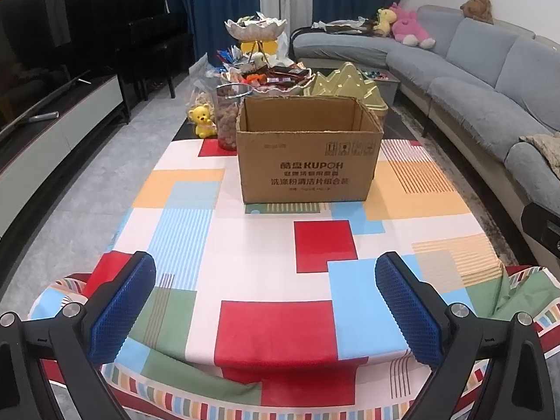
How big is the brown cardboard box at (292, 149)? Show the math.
Real size ≈ 22.8 cm
Endpoints: (237, 149), (378, 149)
Apparent size = 378 − 237 = 141 px
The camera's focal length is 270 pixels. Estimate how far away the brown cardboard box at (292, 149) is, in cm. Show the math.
Depth = focal length × real size / apparent size = 270 × 22.8 / 141 = 43.7 cm
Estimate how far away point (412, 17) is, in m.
2.113
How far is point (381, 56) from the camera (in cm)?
185.1
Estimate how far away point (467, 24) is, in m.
1.464
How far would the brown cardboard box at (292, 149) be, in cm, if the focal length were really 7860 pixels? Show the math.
Depth = focal length × real size / apparent size = 7860 × 22.8 / 141 = 1271.0 cm
